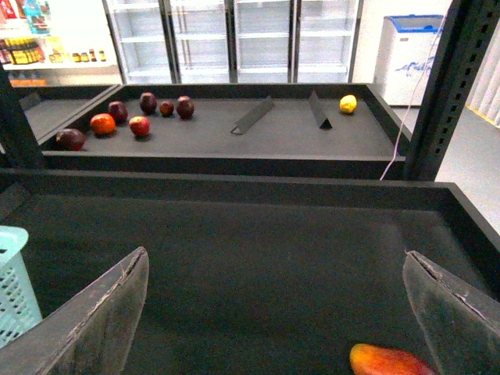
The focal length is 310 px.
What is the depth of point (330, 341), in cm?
49.9
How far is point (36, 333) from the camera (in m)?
0.063
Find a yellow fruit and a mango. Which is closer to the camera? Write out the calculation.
Yellow fruit: at (348, 103), depth ≈ 133.6 cm
Mango: at (391, 361), depth ≈ 43.1 cm
Depths: 43.1 < 133.6
Closer: mango
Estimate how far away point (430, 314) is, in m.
0.087
